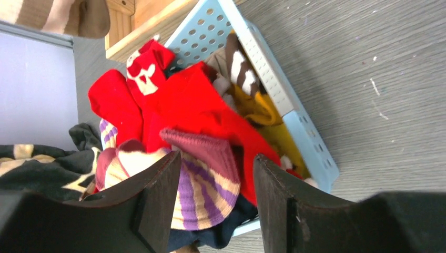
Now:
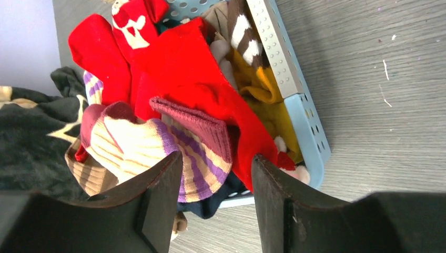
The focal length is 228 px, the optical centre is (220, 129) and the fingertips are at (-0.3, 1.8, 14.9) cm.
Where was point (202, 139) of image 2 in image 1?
[210, 165]
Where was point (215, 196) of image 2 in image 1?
[228, 223]
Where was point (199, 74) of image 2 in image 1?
[203, 105]
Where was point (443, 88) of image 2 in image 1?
[431, 96]
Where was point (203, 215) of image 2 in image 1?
[217, 245]
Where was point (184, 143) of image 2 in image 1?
[194, 172]
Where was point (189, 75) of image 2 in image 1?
[195, 107]
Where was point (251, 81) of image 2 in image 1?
[253, 111]
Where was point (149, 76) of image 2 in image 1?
[159, 115]
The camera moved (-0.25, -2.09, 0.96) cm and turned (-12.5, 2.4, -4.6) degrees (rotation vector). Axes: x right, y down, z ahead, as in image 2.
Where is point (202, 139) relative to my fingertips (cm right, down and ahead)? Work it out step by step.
In image 1: (210, 165)
Lens distortion: small
Without the rotation = (210, 165) rotated by (12.5, -2.4, 4.6) degrees = (200, 114)
Shift in y = 114 − 139 = -25 px
Pixels from centre = 114 − 129 = -15 px
Depth = (focal length × move down − pixels from centre × move ahead) ÷ shift = (228 × (-2.09) − (-15) × 0.96) ÷ (-25) = (-476.52 − (-14.4)) ÷ (-25) = -462.12 ÷ (-25) = 18.5 cm
Right of the camera = (x − centre x) × depth ÷ focal length = (202 − 220) × 18.5 ÷ 228 = -1.5 cm
Down from the camera = (y − centre y) × depth ÷ focal length = (139 − 129) × 18.5 ÷ 228 = 0.8 cm
From the fingertips = (right, down, depth) − fingertips = (-1.5, 0.8, 18.5) − (-0.3, 1.8, 14.9) = (-1.2, -1.0, 3.6) cm
Between the fingers? no
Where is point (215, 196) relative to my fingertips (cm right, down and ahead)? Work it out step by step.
In image 1: (228, 223)
Lens distortion: small
Without the rotation = (228, 223) rotated by (12.5, -2.4, 4.6) degrees = (213, 169)
Shift in y = 169 − 196 = -27 px
Pixels from centre = 169 − 129 = 40 px
Depth = (focal length × move down − pixels from centre × move ahead) ÷ shift = (228 × (-2.09) − 40 × 0.96) ÷ (-27) = (-476.52 − 38.4) ÷ (-27) = -514.92 ÷ (-27) = 19.1 cm
Right of the camera = (x − centre x) × depth ÷ focal length = (215 − 220) × 19.1 ÷ 228 = -0.4 cm
Down from the camera = (y − centre y) × depth ÷ focal length = (196 − 129) × 19.1 ÷ 228 = 5.6 cm
From the fingertips = (right, down, depth) − fingertips = (-0.4, 5.6, 19.1) − (-0.3, 1.8, 14.9) = (-0.1, 3.8, 4.2) cm
Between the fingers? no
